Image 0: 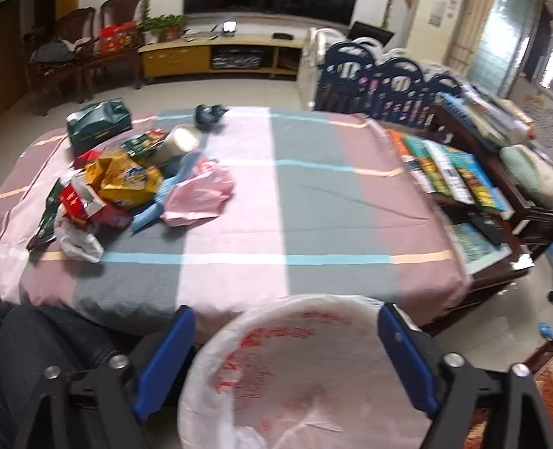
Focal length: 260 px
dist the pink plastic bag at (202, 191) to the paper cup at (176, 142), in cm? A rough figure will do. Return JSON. {"value_cm": 11}
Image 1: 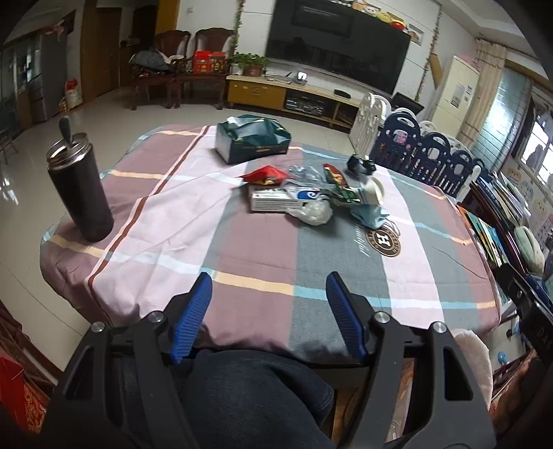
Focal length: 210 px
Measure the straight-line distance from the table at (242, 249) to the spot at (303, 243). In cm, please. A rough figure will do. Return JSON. {"value_cm": 9}
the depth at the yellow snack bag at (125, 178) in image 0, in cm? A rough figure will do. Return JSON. {"value_cm": 33}
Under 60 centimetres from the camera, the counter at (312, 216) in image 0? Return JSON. {"value": true}
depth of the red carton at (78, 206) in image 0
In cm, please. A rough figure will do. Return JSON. {"value_cm": 25}
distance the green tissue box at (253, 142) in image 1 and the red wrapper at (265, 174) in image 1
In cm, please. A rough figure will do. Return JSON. {"value_cm": 12}
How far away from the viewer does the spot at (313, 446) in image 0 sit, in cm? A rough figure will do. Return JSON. {"value_cm": 31}
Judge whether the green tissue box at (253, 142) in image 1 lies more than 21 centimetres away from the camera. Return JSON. {"value": true}
